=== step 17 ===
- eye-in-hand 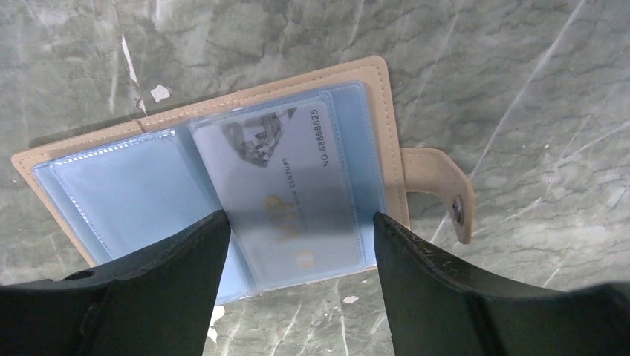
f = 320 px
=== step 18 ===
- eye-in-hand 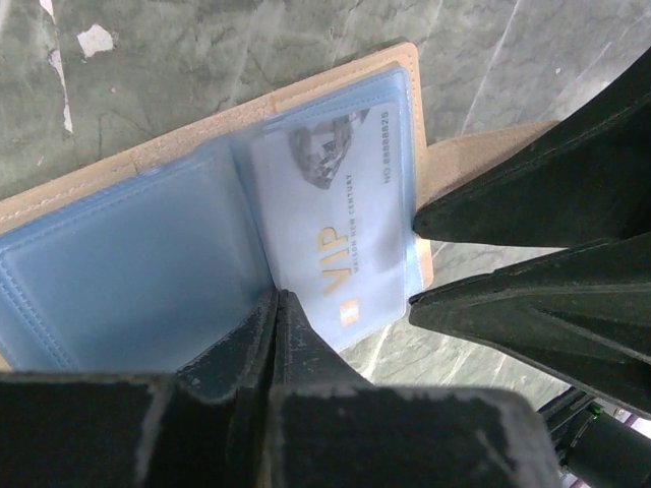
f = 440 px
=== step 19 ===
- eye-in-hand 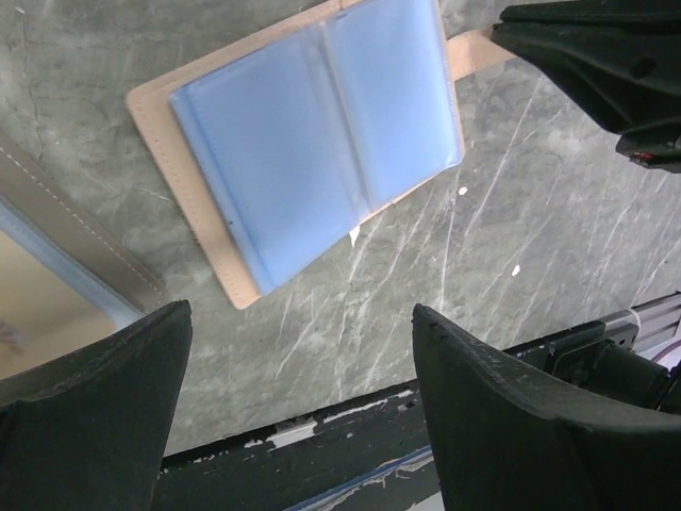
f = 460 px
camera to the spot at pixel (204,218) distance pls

Around 0.193 m

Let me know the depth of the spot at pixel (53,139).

Around 0.150 m

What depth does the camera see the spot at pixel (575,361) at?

Around 0.473 m

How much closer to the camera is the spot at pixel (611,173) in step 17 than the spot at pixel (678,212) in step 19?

0.408 m

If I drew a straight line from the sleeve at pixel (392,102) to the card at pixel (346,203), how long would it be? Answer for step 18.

Around 0.037 m

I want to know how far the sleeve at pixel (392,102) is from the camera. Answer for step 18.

Around 0.149 m

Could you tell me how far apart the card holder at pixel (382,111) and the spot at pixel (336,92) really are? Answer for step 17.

Around 0.021 m

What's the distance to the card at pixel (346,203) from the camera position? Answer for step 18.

Around 0.151 m

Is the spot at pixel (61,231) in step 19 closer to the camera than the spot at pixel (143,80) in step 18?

No

